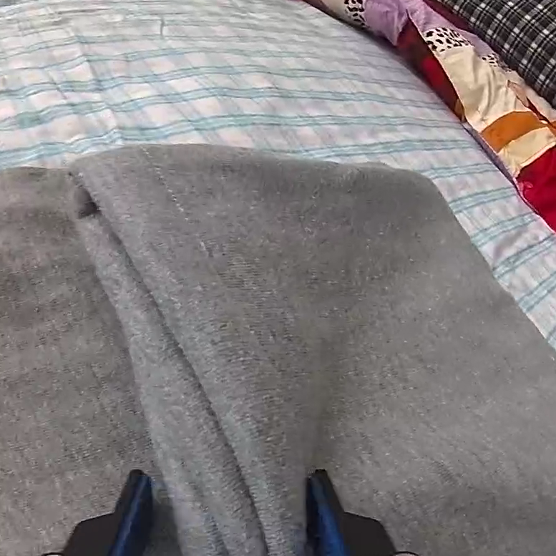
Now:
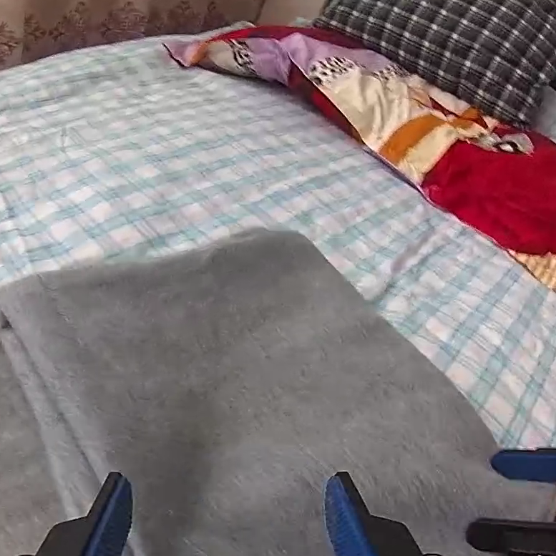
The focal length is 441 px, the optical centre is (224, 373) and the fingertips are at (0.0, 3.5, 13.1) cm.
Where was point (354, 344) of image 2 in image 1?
[480, 318]
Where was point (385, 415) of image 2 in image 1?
[517, 402]
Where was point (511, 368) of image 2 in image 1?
out of view
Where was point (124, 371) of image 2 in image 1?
[256, 291]
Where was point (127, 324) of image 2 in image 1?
[258, 228]
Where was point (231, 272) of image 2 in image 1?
[367, 202]
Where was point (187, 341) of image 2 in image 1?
[320, 271]
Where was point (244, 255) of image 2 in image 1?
[379, 187]
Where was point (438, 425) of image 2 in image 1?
out of view
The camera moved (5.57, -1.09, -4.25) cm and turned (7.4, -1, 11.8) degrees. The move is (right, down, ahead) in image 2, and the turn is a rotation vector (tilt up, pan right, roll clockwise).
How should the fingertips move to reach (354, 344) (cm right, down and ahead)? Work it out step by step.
In image 1: (480, 318)
Lens distortion: too large to triangulate
Depth by eye: about 24.7 cm
Right of the camera: about 7.5 cm
Down from the camera: about -1.6 cm
Offset = (right, down, depth) - fingertips = (7.5, -1.6, 24.7) - (0.0, 3.5, 13.1) = (7.5, -5.1, 11.6) cm
Between the fingers? no
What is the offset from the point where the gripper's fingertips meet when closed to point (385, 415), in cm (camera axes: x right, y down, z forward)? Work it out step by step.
In image 1: (517, 402)
Lens distortion: too large to triangulate
Depth by eye: about 21.0 cm
Right of the camera: about 8.1 cm
Down from the camera: about 2.1 cm
Offset = (right, down, depth) - fingertips = (8.1, 2.1, 21.0) - (0.0, 3.5, 13.1) = (8.1, -1.4, 7.9) cm
Between the fingers? no
